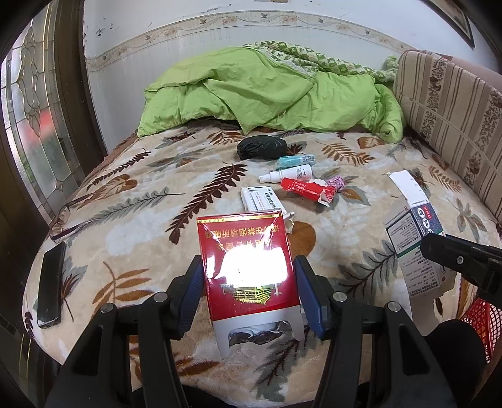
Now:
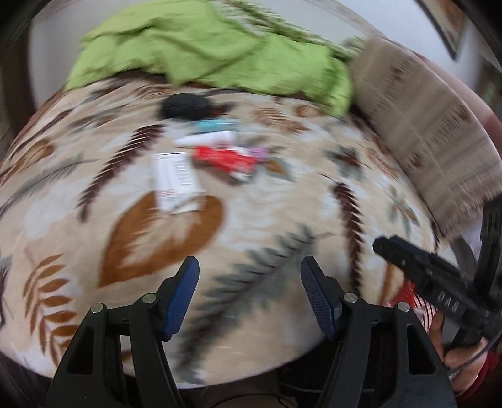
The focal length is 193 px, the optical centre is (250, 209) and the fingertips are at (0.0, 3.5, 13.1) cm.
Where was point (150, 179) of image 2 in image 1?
[242, 208]
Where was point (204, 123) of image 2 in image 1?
[284, 159]
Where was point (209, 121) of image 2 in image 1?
[288, 157]
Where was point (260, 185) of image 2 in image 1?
[341, 210]
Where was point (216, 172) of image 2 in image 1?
[300, 202]
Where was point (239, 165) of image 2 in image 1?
[321, 194]
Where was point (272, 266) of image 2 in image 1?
[360, 279]
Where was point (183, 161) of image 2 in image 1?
[270, 193]
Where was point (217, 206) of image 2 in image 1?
[304, 230]
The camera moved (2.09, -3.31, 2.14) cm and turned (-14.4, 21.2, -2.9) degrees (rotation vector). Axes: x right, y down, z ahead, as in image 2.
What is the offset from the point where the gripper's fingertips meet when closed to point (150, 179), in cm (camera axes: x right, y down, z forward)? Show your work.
Same point in image 1: (242, 208)
Lens distortion: too large to triangulate
Depth by eye ≈ 24.4 cm
Right of the camera ≈ -14.0 cm
Down from the camera ≈ -4.3 cm
Offset = (right, down, depth) − fingertips = (-14.0, -4.3, 24.4) − (0.0, 3.5, 13.1) = (-14.0, -7.8, 11.3) cm
Would the fingertips close on that exact spot? no
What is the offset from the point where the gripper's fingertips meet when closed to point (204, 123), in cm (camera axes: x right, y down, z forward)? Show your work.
Same point in image 1: (284, 159)
Lens distortion: too large to triangulate
Depth by eye ≈ 28.6 cm
Right of the camera ≈ -7.5 cm
Down from the camera ≈ -14.0 cm
Offset = (right, down, depth) − fingertips = (-7.5, -14.0, 28.6) − (0.0, 3.5, 13.1) = (-7.5, -17.5, 15.5) cm
Would the fingertips close on that exact spot? no
